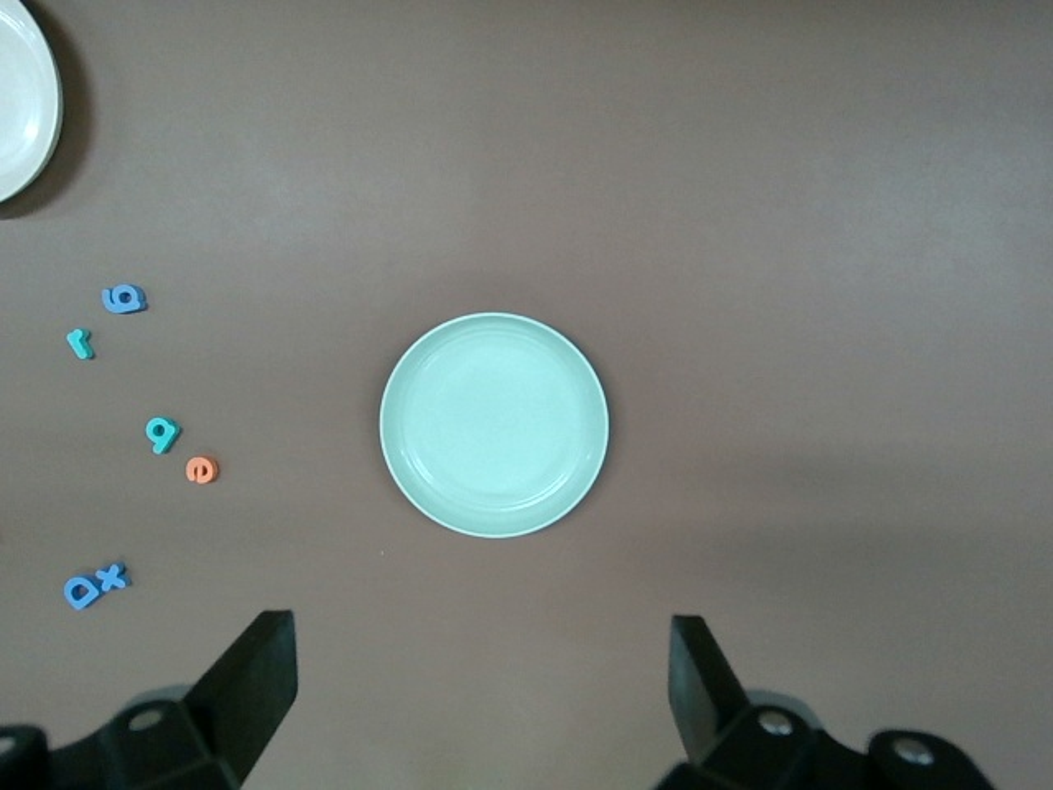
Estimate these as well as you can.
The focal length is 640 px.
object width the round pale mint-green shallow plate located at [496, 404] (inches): 7.8
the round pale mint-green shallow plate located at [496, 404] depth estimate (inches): 22.5
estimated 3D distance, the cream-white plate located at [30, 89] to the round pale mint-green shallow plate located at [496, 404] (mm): 477
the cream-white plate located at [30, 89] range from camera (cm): 53.7
